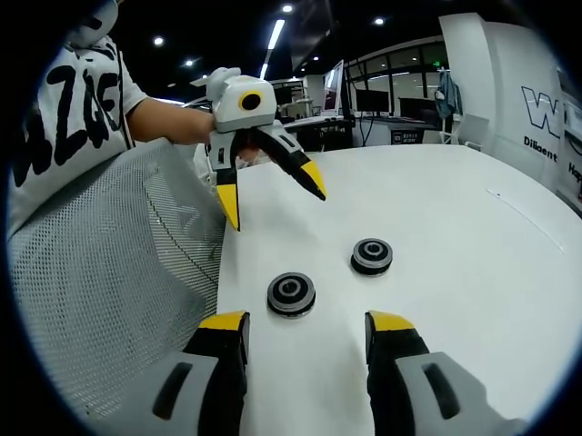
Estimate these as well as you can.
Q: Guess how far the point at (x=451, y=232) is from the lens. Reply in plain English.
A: Roughly 21.3 cm.
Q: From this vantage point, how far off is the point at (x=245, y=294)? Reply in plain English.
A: Somewhere near 18.5 cm.
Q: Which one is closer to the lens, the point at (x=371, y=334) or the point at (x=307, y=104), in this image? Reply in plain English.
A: I'd say the point at (x=371, y=334).
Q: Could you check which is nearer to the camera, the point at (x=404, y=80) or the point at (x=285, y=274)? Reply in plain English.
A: Going with the point at (x=285, y=274).
